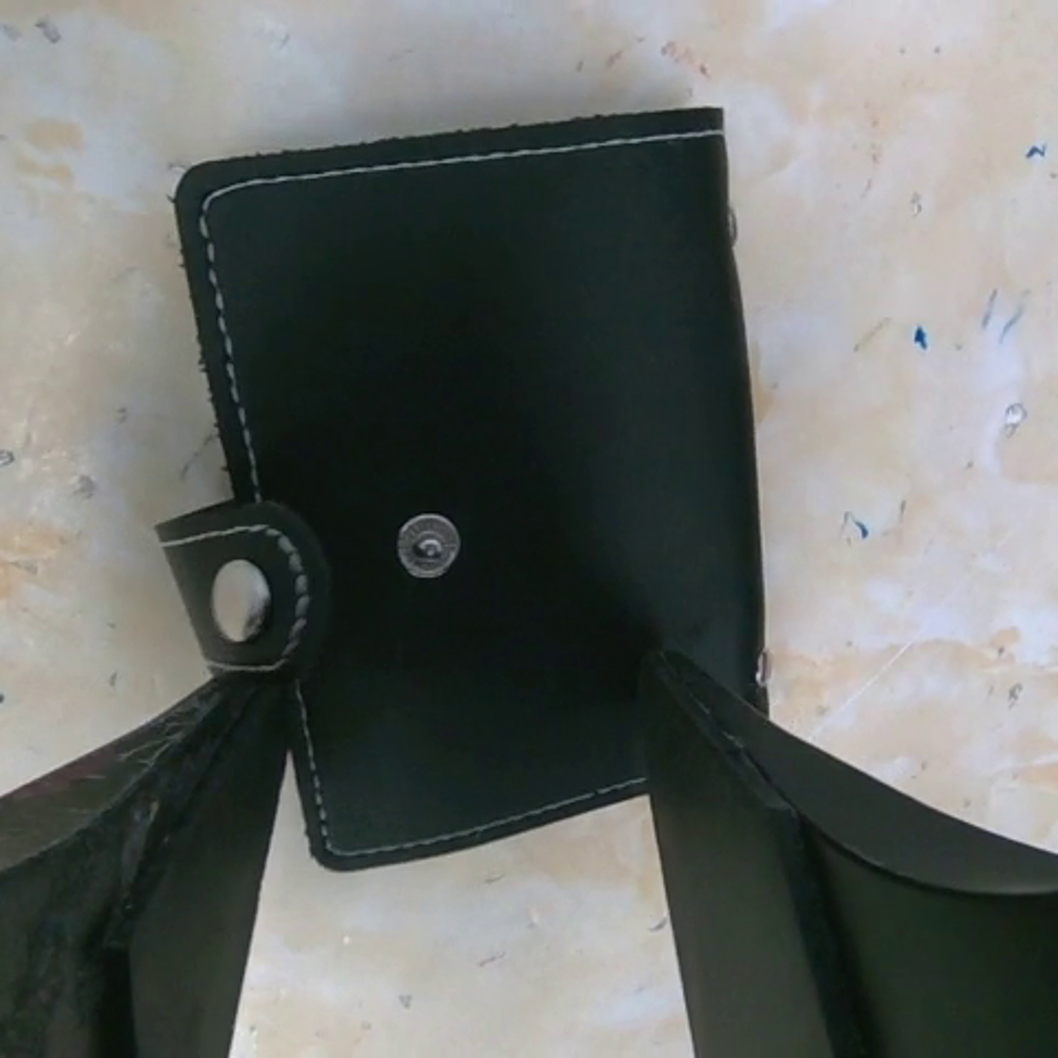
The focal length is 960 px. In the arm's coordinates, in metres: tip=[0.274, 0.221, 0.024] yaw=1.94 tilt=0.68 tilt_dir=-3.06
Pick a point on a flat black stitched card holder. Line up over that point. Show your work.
Flat black stitched card holder: at (503, 397)
Spot straight below the gripper: (466, 666)
Error right in the image: about 0.003 m
Error up in the image: about 0.042 m
Image right, in the arm's axes = (cos(yaw), sin(yaw)) = (cos(1.94), sin(1.94)) = (-0.361, 0.933)
Image up, in the arm's axes = (-sin(yaw), cos(yaw)) = (-0.933, -0.361)
Move = error right * image right + error up * image up = 0.003 * (-0.361, 0.933) + 0.042 * (-0.933, -0.361) = (-0.040, -0.012) m
Goal = tip + move = (0.274, 0.221) + (-0.040, -0.012) = (0.234, 0.209) m
Length of the move = sqrt((-0.040)^2 + (-0.012)^2) = 0.042 m
Lined up to begin with (within 0.02 m)? 0.042 >= 0.02, so no
